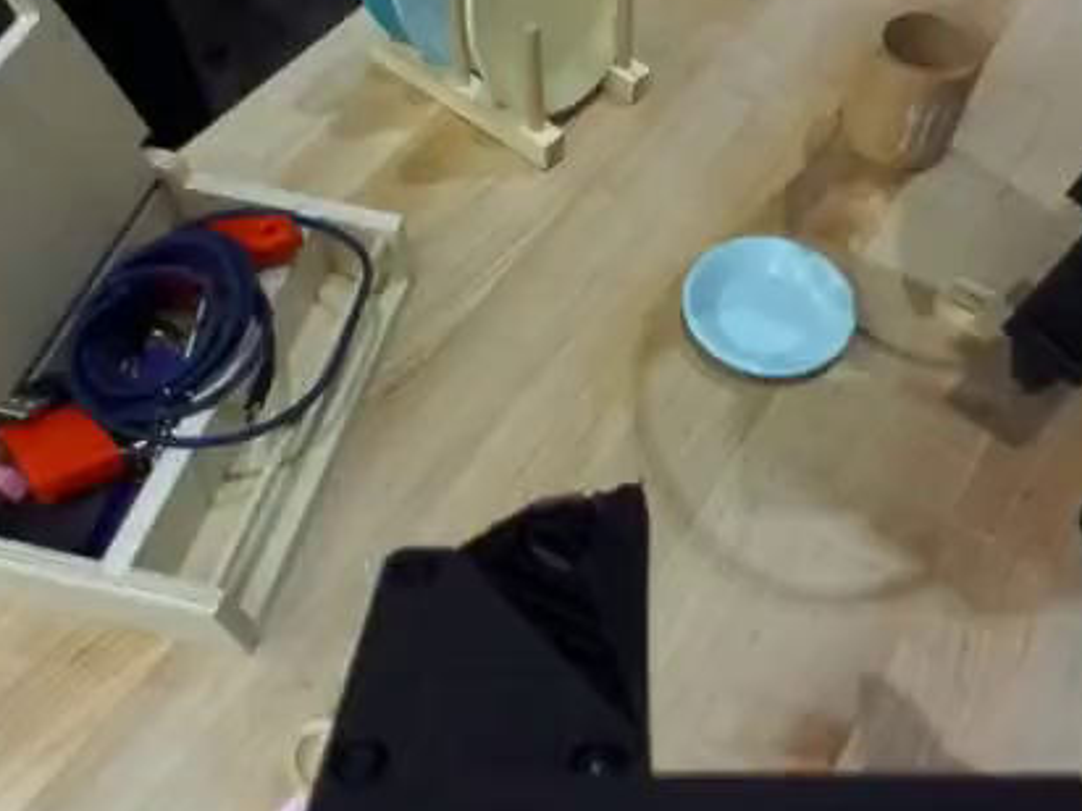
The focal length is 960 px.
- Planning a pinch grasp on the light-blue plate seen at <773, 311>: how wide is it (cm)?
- ~8.0 cm
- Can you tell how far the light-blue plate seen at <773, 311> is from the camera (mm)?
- ~441 mm
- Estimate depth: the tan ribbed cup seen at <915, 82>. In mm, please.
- ~453 mm
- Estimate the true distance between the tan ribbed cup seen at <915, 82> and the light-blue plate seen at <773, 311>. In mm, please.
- ~130 mm
